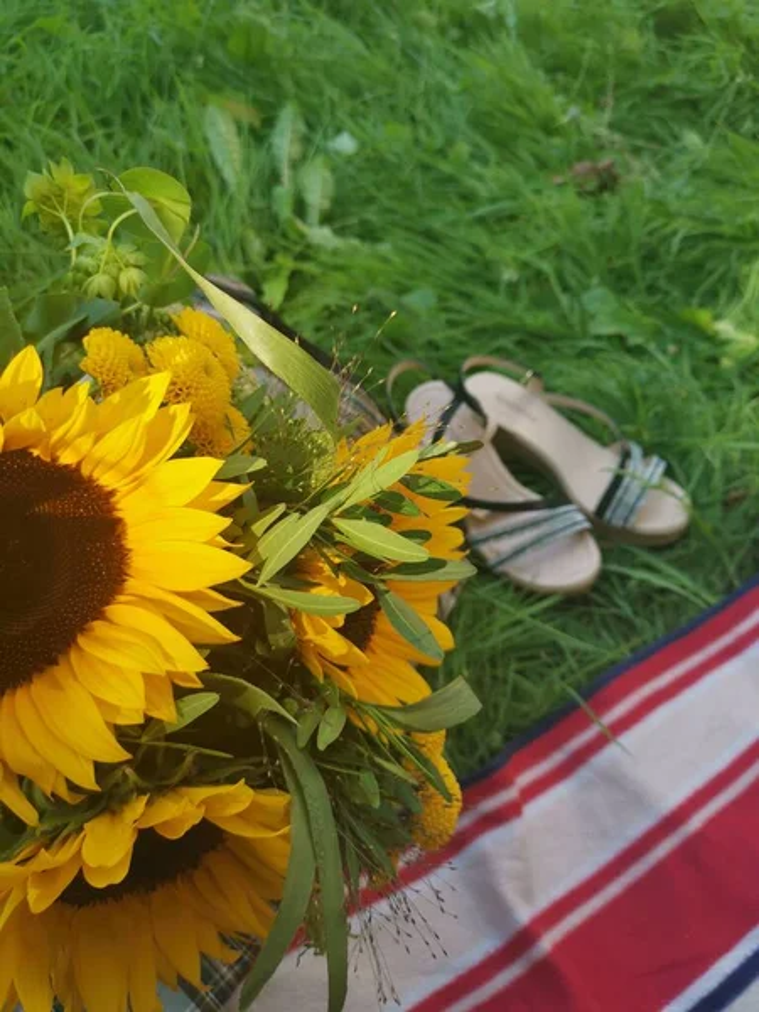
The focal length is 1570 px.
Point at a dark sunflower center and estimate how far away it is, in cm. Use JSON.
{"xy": [150, 866], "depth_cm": 64.8}
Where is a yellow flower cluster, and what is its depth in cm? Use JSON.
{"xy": [186, 370], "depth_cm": 68.2}
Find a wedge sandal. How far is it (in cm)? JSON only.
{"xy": [575, 454], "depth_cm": 129.1}
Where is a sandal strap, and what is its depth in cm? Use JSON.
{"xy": [532, 533], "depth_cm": 122.0}
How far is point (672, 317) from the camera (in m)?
1.426
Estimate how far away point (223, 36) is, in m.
1.505
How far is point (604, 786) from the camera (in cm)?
111.0
